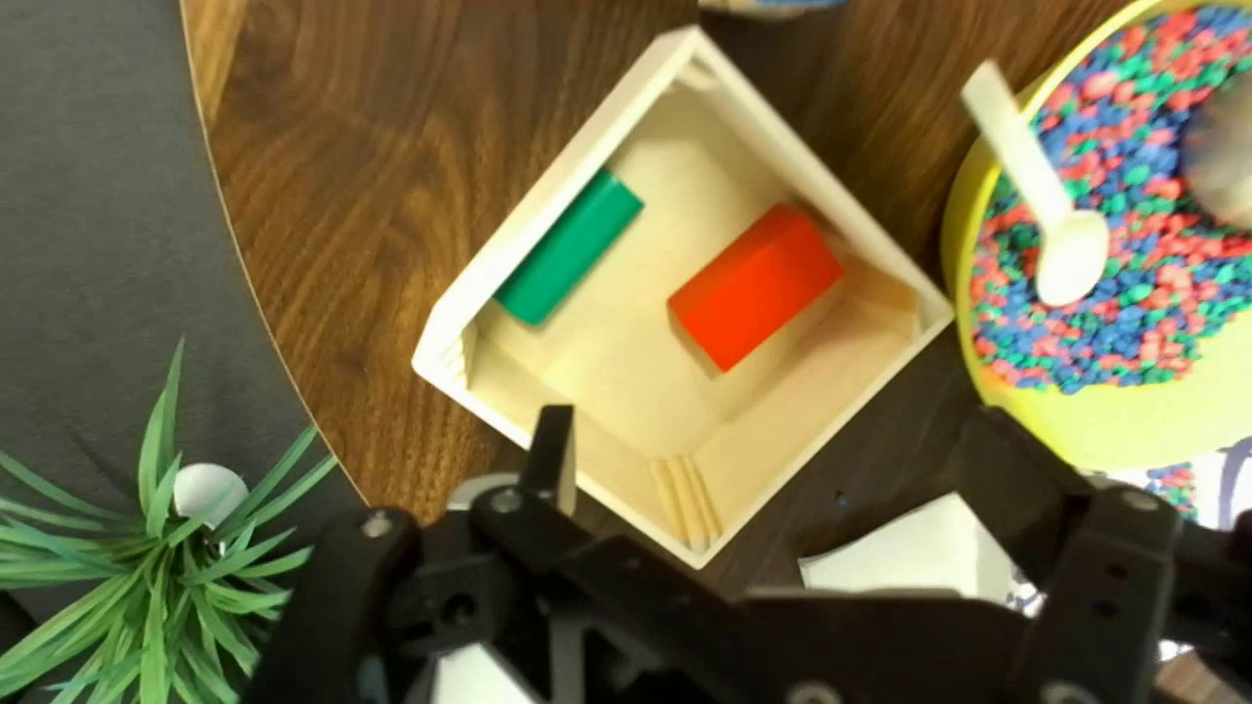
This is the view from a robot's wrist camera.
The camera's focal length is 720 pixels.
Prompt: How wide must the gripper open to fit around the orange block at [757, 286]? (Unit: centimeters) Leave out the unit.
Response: 4

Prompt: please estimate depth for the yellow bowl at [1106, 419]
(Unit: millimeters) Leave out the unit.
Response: 296

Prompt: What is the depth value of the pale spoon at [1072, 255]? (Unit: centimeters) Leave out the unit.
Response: 28

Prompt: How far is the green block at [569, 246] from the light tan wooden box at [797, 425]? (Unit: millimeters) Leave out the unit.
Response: 109

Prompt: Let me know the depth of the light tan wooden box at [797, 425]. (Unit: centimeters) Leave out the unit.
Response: 27

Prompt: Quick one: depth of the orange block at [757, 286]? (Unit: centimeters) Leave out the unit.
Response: 28

